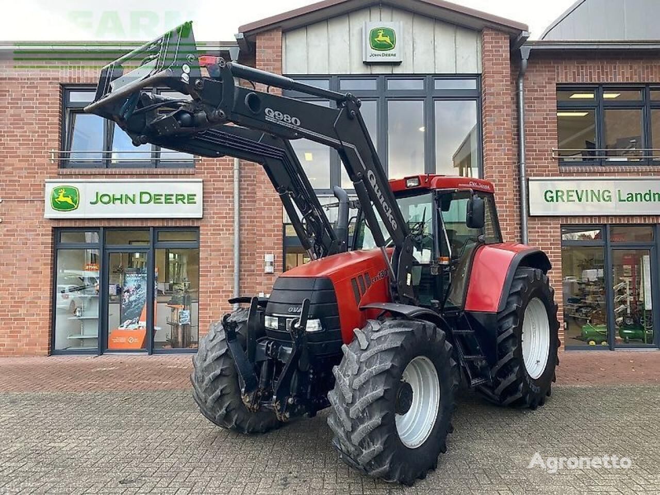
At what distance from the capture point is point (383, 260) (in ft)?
14.9

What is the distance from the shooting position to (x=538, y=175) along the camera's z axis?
9203 millimetres

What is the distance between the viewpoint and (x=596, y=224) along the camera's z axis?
9227 millimetres

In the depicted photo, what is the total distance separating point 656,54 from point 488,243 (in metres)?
6.95

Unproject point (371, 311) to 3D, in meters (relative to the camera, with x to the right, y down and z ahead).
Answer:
(0.37, 0.57, 4.32)

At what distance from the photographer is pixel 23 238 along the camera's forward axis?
912 centimetres

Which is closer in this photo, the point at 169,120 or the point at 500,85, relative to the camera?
the point at 169,120

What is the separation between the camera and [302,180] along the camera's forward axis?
4.84 meters

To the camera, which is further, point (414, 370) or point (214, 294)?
point (214, 294)

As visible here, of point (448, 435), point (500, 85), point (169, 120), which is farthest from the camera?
point (500, 85)

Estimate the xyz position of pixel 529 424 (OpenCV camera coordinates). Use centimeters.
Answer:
(203, 180, 488)

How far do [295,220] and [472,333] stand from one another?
7.13 feet

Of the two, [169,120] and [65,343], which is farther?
[65,343]

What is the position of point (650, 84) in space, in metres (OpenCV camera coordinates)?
(6.33, -3.21, 9.45)

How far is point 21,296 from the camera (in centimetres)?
909

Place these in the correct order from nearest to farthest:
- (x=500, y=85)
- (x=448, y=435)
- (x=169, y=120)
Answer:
(x=169, y=120) < (x=448, y=435) < (x=500, y=85)

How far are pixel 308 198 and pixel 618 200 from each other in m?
7.06

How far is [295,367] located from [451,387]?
1311mm

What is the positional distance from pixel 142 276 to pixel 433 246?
662 cm

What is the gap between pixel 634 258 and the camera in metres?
9.40

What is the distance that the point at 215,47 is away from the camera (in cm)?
919

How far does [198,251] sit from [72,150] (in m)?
3.21

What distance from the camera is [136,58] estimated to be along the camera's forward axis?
11.9 ft
